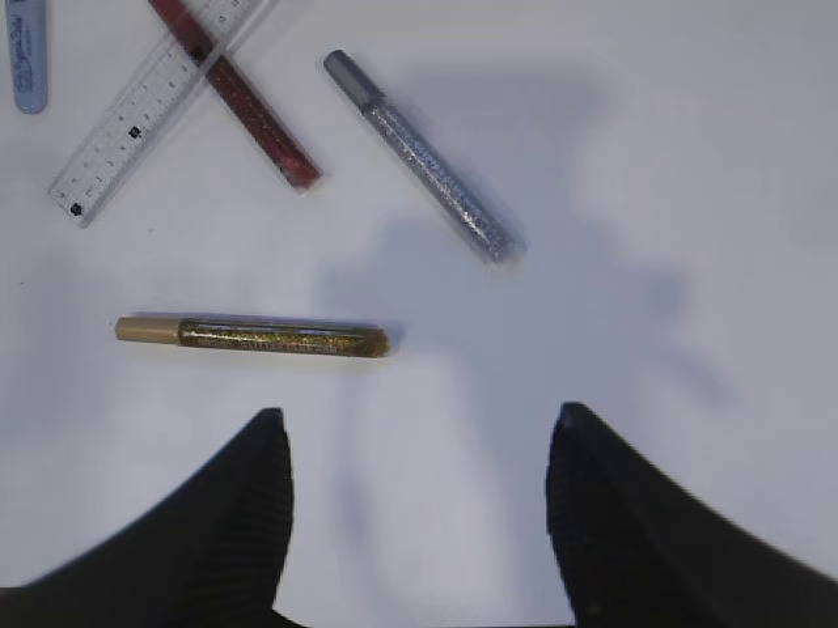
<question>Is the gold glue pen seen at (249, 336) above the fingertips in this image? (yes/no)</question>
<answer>Yes.</answer>
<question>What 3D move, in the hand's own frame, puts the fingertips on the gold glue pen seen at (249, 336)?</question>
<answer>Left by 74 millimeters, down by 70 millimeters, forward by 164 millimeters.</answer>
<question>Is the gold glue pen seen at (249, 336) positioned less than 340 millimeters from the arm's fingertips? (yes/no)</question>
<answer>Yes.</answer>
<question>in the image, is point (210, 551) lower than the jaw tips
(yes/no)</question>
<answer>Yes.</answer>
